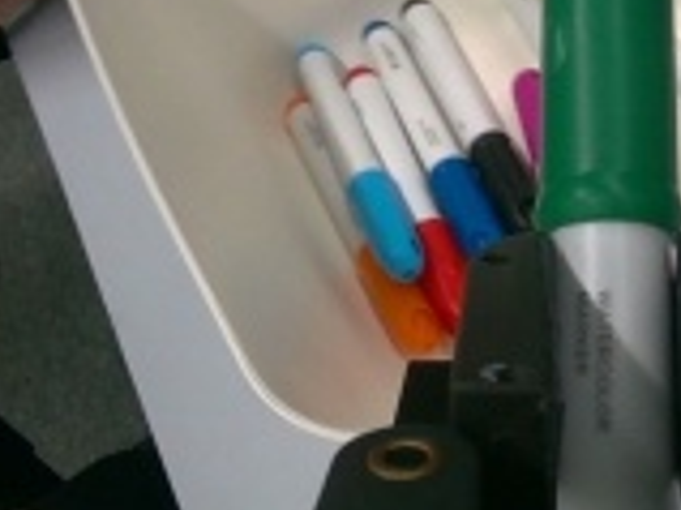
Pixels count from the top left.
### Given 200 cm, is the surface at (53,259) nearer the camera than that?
yes

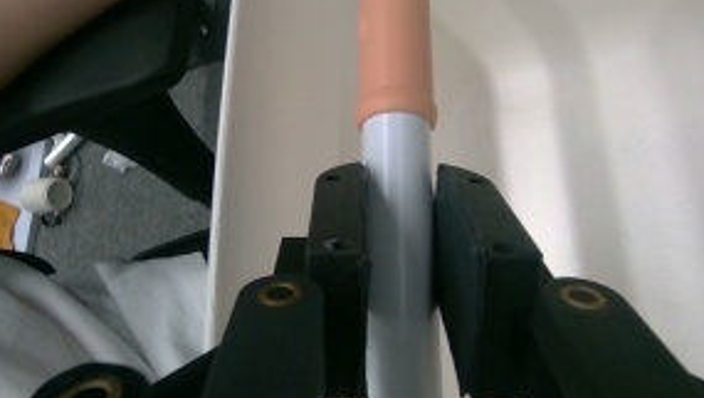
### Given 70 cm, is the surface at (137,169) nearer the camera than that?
no

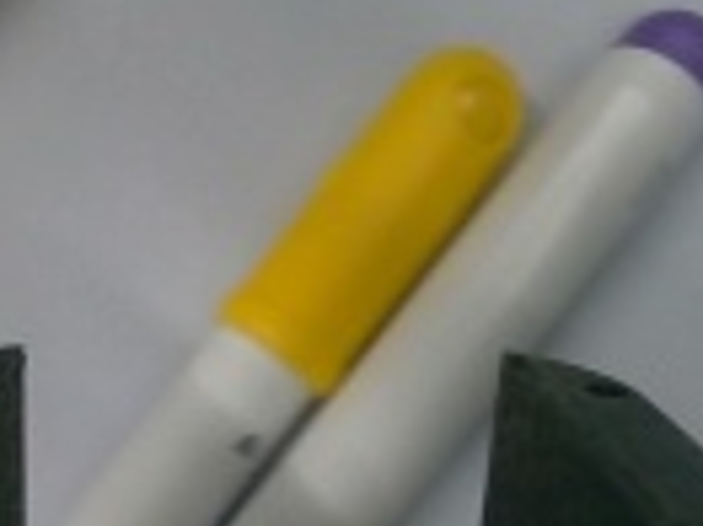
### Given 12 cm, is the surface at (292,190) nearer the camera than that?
no

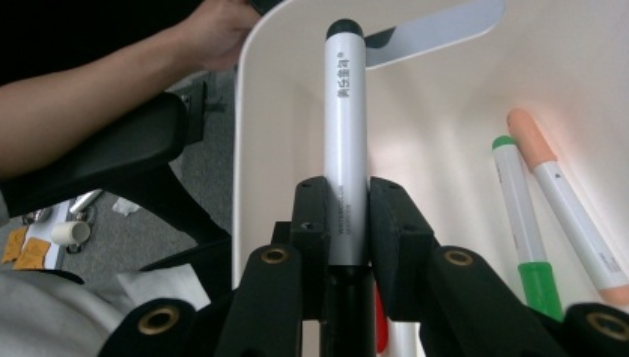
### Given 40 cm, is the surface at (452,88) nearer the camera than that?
yes

